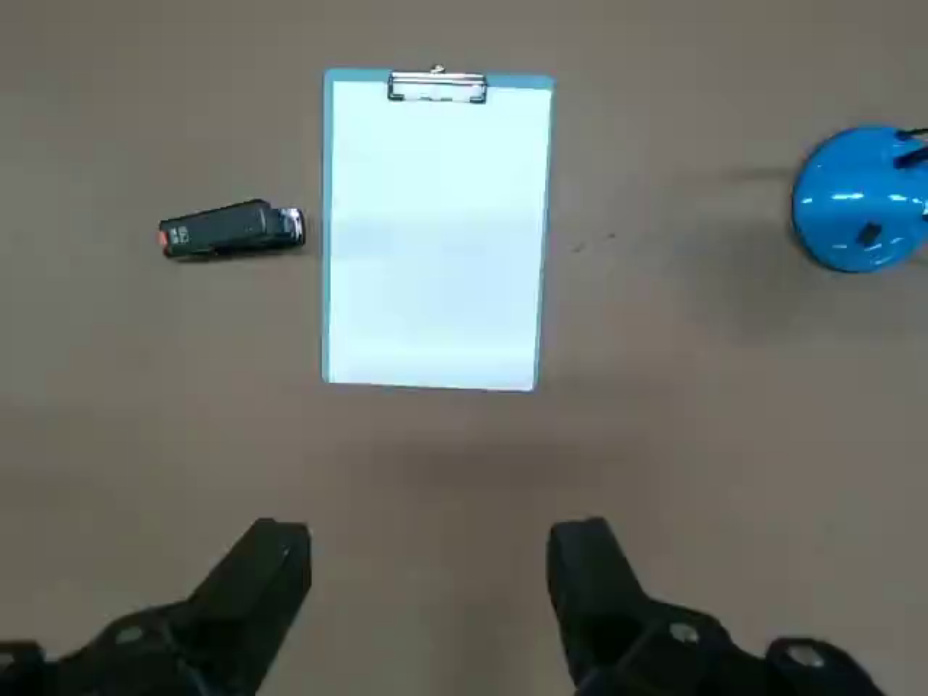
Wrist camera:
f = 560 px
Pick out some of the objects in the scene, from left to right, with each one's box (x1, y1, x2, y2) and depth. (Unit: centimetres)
- blue clipboard: [322, 67, 554, 392], 55.1 cm
- blue desk lamp: [792, 126, 928, 273], 52.3 cm

